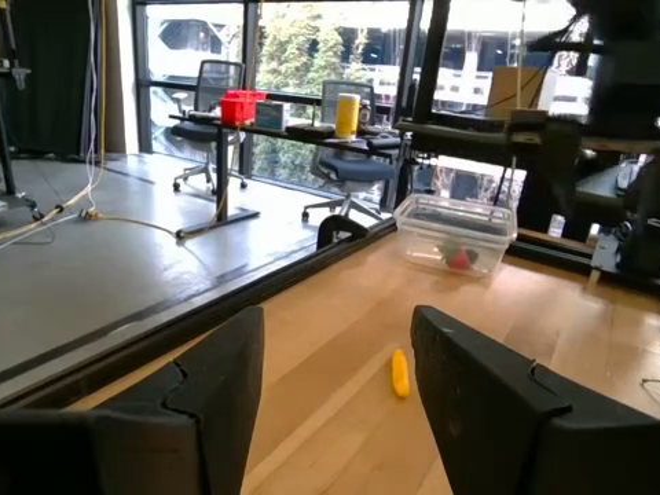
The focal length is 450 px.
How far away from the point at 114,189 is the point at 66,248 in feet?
4.263

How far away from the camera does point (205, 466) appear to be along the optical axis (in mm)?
62

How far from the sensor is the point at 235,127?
250.2cm

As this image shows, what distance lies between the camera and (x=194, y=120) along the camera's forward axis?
8.717ft

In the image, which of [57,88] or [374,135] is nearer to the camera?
[374,135]

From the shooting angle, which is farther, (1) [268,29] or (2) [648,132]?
(1) [268,29]

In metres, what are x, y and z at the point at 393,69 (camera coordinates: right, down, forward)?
(0.477, -1.346, 3.411)

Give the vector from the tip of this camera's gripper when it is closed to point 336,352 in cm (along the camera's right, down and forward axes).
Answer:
(0.3, 8.2, 32.3)

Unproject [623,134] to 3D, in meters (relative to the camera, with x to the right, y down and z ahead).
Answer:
(0.258, -0.100, 0.409)

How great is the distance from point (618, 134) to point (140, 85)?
16.364ft

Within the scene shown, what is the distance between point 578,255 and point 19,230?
3.092 metres

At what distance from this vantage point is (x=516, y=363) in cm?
7.6

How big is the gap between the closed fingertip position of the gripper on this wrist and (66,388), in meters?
0.301

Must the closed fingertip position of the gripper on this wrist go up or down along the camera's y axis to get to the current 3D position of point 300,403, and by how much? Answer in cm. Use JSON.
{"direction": "down", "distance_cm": 10.7}

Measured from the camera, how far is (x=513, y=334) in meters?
0.506

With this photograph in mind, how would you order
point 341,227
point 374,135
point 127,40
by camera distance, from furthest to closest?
point 127,40
point 374,135
point 341,227

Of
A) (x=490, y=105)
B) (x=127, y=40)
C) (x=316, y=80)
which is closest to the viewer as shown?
(x=490, y=105)

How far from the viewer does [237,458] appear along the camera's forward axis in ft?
0.263

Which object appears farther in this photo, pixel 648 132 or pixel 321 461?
pixel 648 132

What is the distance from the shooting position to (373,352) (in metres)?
0.441

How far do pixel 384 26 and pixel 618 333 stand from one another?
3.328 metres

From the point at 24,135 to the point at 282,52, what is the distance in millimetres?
2812

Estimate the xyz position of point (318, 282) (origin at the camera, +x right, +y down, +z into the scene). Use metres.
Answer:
(-0.016, 0.045, 0.571)

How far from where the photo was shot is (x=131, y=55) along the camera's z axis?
441.9 cm

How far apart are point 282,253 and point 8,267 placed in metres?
1.532

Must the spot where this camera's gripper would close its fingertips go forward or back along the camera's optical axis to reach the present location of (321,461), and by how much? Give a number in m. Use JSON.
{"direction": "forward", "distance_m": 0.199}

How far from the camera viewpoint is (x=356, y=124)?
2364 mm
